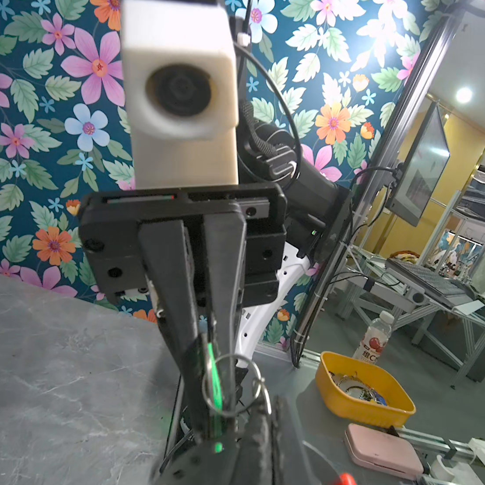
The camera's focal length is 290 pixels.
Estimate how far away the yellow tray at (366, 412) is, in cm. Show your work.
Actual span ≈ 25.6 cm
Edge pixels: (315, 378), (415, 407)
Span in the image = √((415 - 315)² + (407 - 378)²) = 104 px
Depth = focal length · actual span / span in the image = 290 · 25.6 / 104 = 71.4 cm
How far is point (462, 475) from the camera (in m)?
0.681
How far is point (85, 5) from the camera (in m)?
0.567
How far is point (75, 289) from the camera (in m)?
0.720
